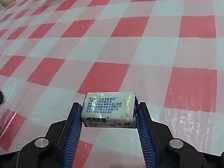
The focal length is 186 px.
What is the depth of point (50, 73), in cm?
28.2
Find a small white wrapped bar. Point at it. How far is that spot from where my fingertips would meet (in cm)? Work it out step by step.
Where the fingertips would meet: pixel (110, 114), depth ≈ 12.9 cm
Small white wrapped bar: pixel (108, 104), depth ≈ 11.2 cm
Ahead = object depth − fingertip depth = 11.2 − 12.9 = -1.7 cm
Right of the fingertips ≈ -0.1 cm
Down from the fingertips ≈ -1.1 cm
Straight-line distance = √(ahead² + right² + down²) = √((-1.7)² + (-0.1)² + (-1.1)²) = 2.0 cm
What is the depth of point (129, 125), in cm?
10.7
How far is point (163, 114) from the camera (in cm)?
17.5
